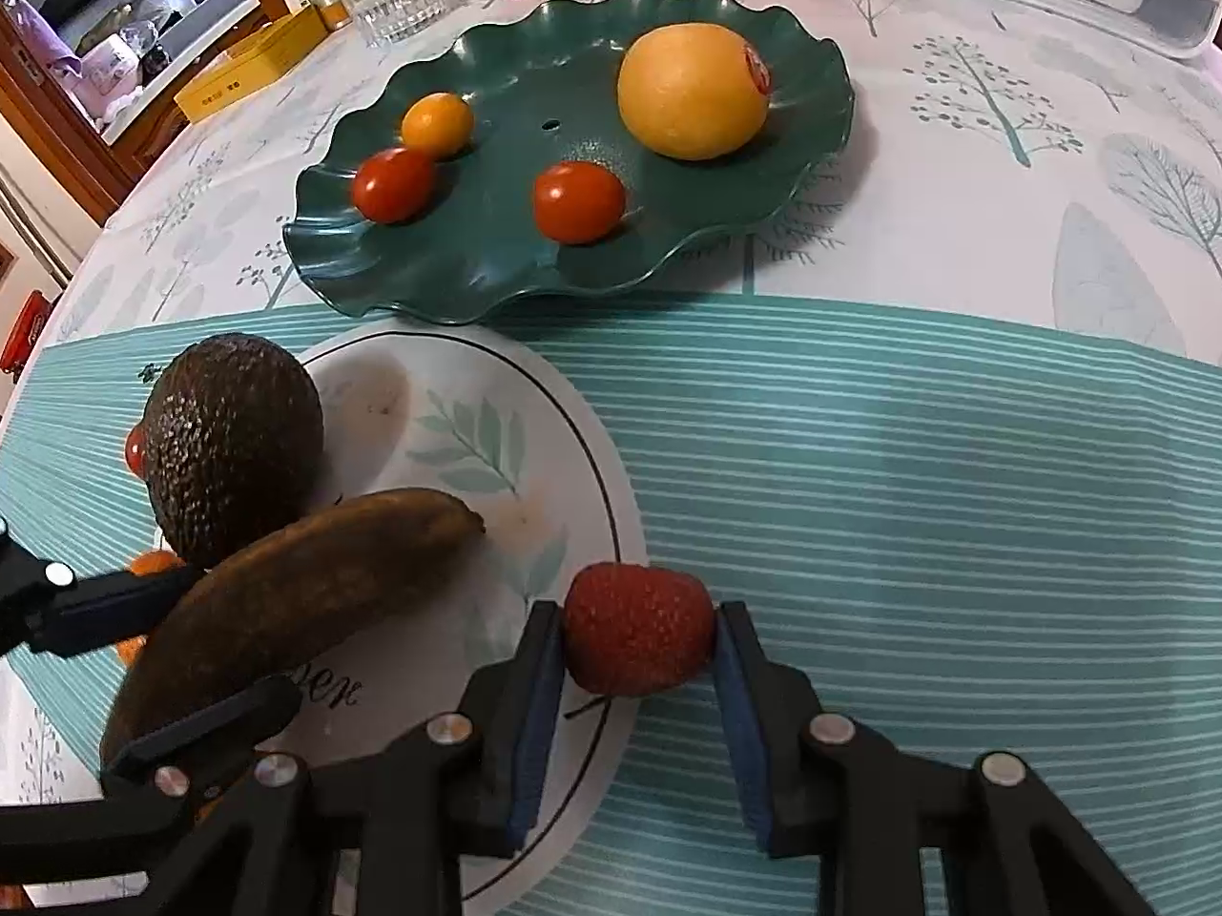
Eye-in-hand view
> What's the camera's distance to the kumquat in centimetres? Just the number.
20.7
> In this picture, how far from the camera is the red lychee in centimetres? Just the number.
10.6
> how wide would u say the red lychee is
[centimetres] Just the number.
3.0
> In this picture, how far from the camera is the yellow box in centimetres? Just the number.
38.4
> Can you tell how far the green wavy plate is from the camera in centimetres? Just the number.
19.0
